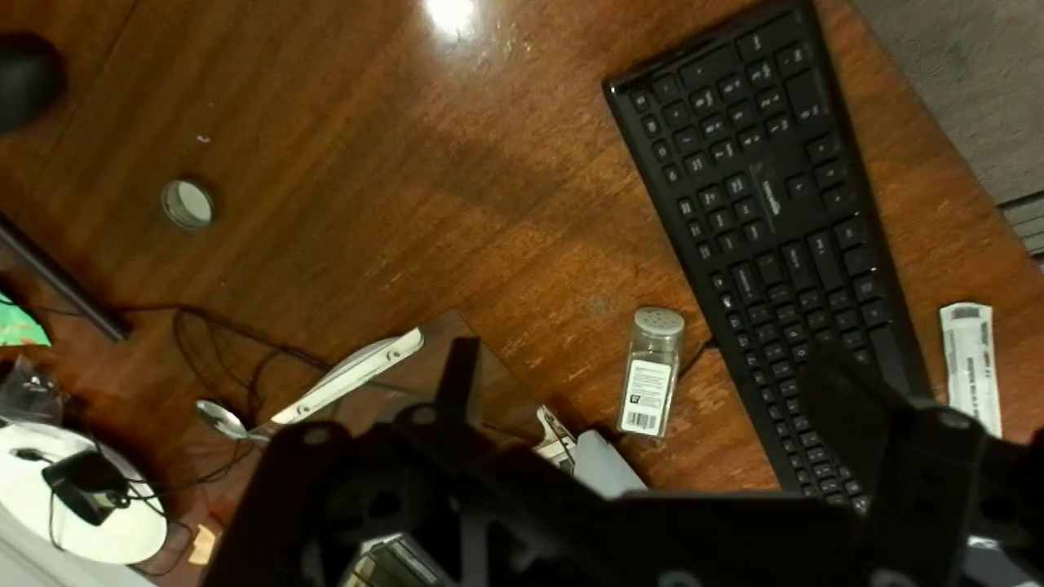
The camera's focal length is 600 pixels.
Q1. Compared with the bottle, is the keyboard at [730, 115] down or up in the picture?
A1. Up

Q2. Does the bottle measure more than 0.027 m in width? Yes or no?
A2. Yes

